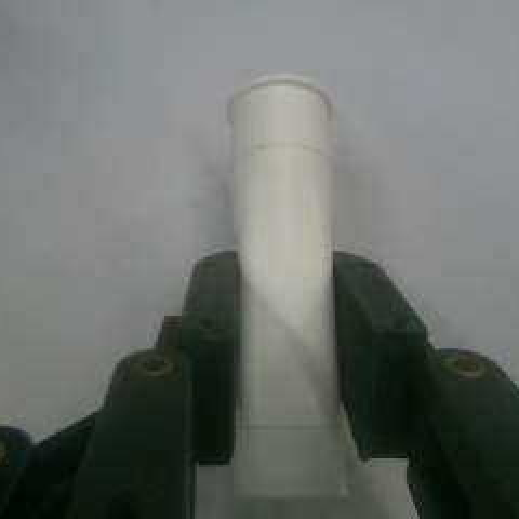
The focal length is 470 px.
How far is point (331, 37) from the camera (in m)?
0.164
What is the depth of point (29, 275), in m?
0.129
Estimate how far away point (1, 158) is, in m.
0.146
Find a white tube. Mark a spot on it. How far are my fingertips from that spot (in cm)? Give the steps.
Where the fingertips would meet: at (279, 287), depth ≈ 11.2 cm
White tube: at (288, 459), depth ≈ 7.7 cm
Forward = object depth - fingertip depth = 7.7 - 11.2 = -3.5 cm
Right of the fingertips ≈ -0.1 cm
Down from the fingertips ≈ 2.6 cm
Straight-line distance = √(forward² + right² + down²) = √((-3.5)² + (-0.1)² + 2.6²) = 4.4 cm
